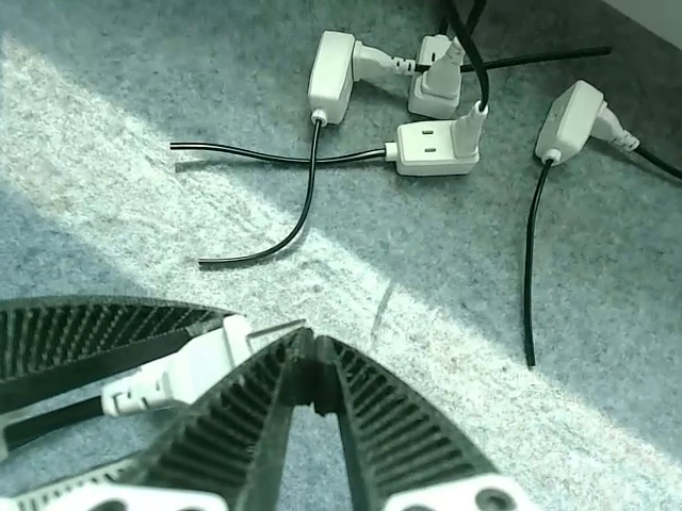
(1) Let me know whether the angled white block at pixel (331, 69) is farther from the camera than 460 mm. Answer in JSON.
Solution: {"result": false}
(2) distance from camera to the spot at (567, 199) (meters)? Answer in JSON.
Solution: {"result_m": 0.284}
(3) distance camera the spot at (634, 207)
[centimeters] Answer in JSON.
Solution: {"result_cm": 28.9}
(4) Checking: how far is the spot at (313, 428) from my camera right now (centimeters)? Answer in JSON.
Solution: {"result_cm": 24.6}
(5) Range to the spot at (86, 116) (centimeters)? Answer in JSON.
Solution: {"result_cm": 25.2}
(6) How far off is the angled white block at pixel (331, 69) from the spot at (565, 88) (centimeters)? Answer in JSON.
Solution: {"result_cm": 14.7}
